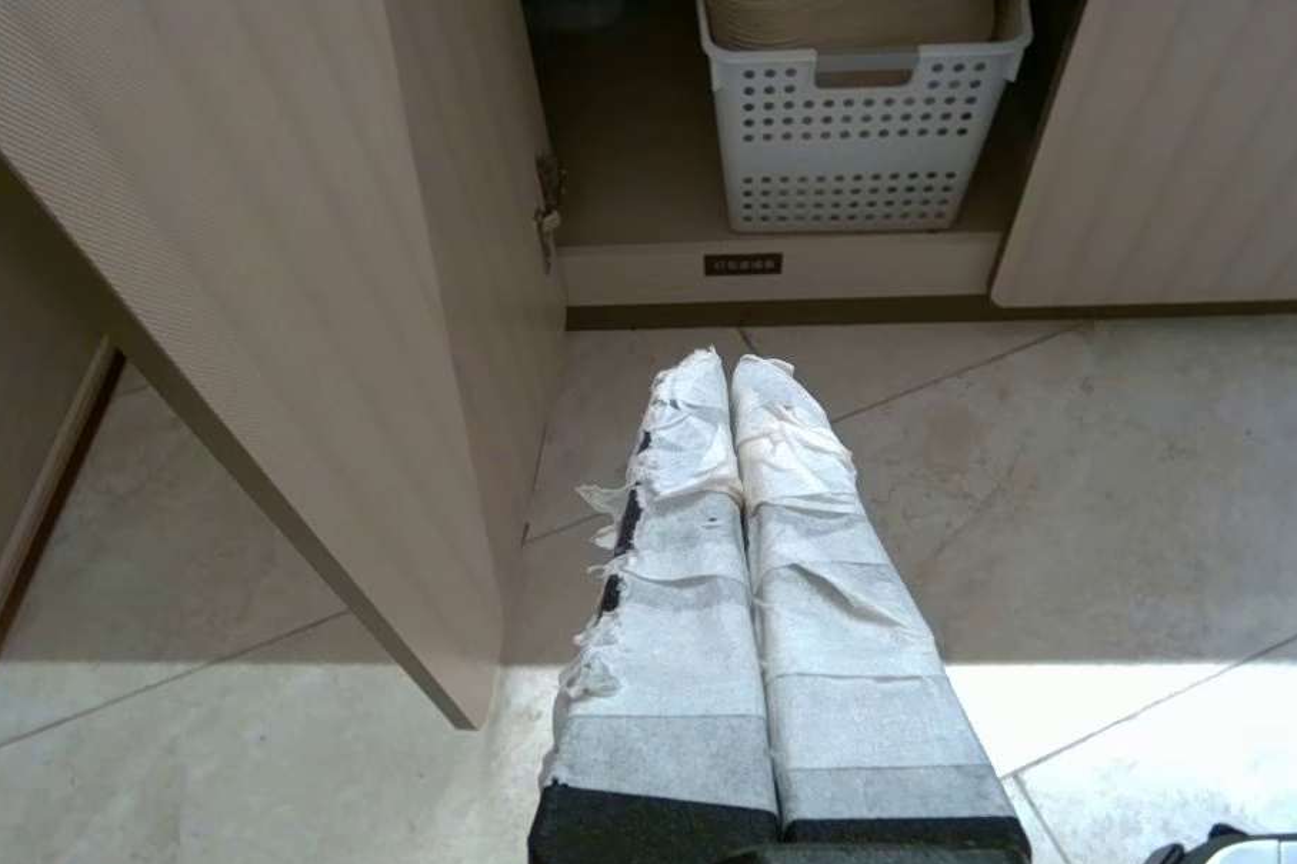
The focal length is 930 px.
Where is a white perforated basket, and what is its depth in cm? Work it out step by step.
Pixel: (849, 153)
Opposite edges: (717, 121), (1014, 73)
Span in pixels = √((1014 - 717)² + (121 - 73)²) = 301 px
True span ≈ 24.2 cm
Depth = focal length · true span / span in pixels = 930 · 24.2 / 301 = 74.8 cm
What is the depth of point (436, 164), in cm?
53.4
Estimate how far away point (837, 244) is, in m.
0.845
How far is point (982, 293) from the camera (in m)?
0.890
